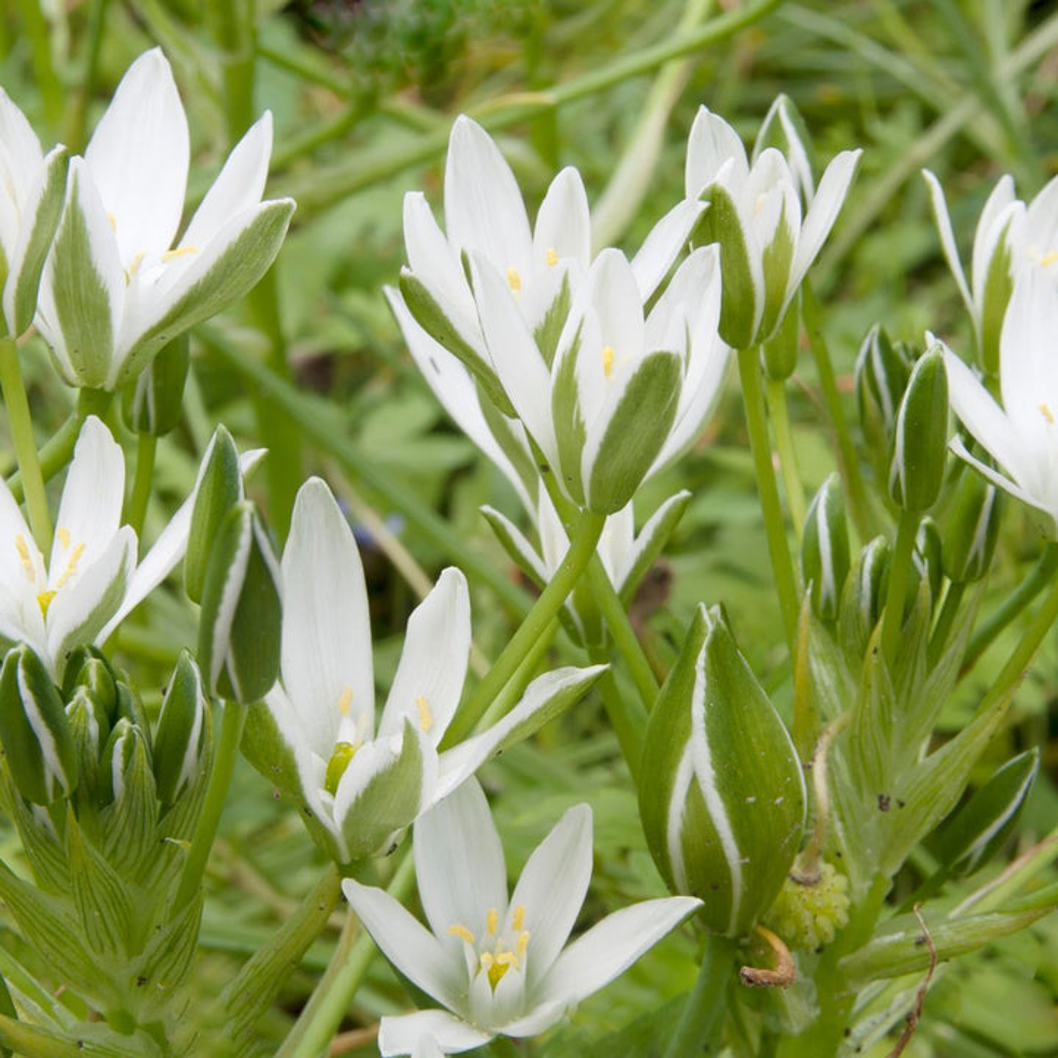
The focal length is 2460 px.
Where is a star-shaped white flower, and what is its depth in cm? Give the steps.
Location: (501, 930)
Opposite edges: (381, 948), (698, 901)
Apparent span = sqrt((698 - 381)**2 + (948 - 901)**2) = 320 px
True span ~ 2.6 cm
Depth = focal length * true span / apparent span = 2460 * 2.6 / 320 = 20.0 cm
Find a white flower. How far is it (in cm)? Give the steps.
Location: (343, 692)
Opposite edges: (304, 487), (416, 813)
Apparent span = sqrt((416 - 304)**2 + (813 - 487)**2) = 345 px
True span ~ 2.7 cm
Depth = focal length * true span / apparent span = 2460 * 2.7 / 345 = 19.3 cm
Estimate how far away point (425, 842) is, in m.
0.199
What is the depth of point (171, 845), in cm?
19.0
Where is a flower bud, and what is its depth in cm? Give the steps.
Location: (719, 782)
Opposite edges: (701, 609), (736, 935)
Apparent span = sqrt((736 - 701)**2 + (935 - 609)**2) = 328 px
True span ~ 2.5 cm
Depth = focal length * true span / apparent span = 2460 * 2.5 / 328 = 18.8 cm
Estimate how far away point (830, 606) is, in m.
0.216
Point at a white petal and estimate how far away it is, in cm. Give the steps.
Location: (325, 622)
Opposite edges: (316, 478), (331, 751)
Apparent span = sqrt((331 - 316)**2 + (751 - 478)**2) = 273 px
True span ~ 2.2 cm
Depth = focal length * true span / apparent span = 2460 * 2.2 / 273 = 19.8 cm
